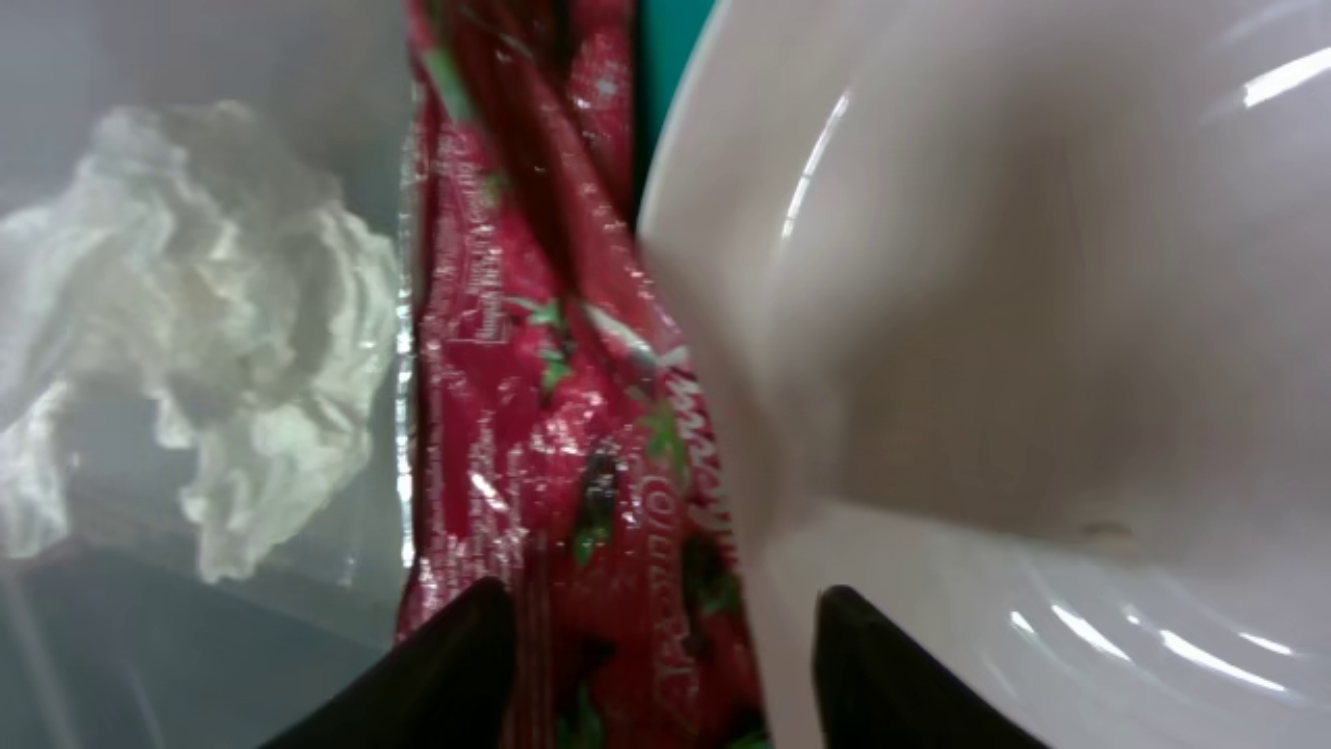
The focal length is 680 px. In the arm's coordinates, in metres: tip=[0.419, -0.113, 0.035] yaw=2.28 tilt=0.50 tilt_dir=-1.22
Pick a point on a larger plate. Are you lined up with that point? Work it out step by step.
Larger plate: pixel (986, 215)
Going straight down, the gripper lands at: (661, 616)
Error right in the picture ≈ 0.033 m
Error up in the picture ≈ 0.055 m
Picture right, in the arm's axes = (cos(yaw), sin(yaw)) = (cos(2.28), sin(2.28)) = (-0.651, 0.759)
Picture up, in the arm's axes = (-sin(yaw), cos(yaw)) = (-0.759, -0.651)
Move = error right × picture right + error up × picture up = 0.033 × (-0.651, 0.759) + 0.055 × (-0.759, -0.651) = (-0.063, -0.011) m
Target = tip + move = (0.419, -0.113) + (-0.063, -0.011) = (0.356, -0.124) m
Distance to move = √((-0.063)² + (-0.011)²) = 0.064 m
Lined up (within 0.02 m)? 0.064 ≥ 0.02, so no
